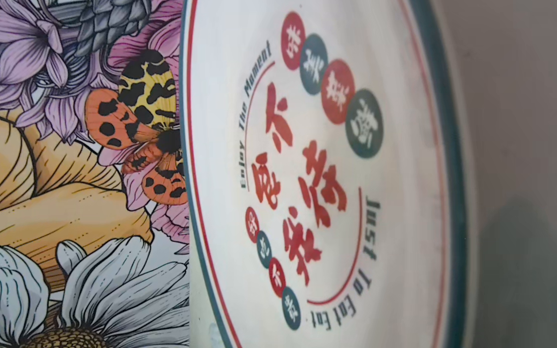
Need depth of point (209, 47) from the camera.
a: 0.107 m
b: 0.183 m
b
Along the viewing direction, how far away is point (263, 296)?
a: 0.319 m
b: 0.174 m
b
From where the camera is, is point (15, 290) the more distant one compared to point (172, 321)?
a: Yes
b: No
b
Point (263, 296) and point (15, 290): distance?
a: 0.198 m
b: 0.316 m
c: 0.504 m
b
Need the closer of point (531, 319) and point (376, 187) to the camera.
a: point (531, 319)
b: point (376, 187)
a
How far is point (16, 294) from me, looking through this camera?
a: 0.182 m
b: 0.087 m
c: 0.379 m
c
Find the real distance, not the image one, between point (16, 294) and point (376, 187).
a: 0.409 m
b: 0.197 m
a
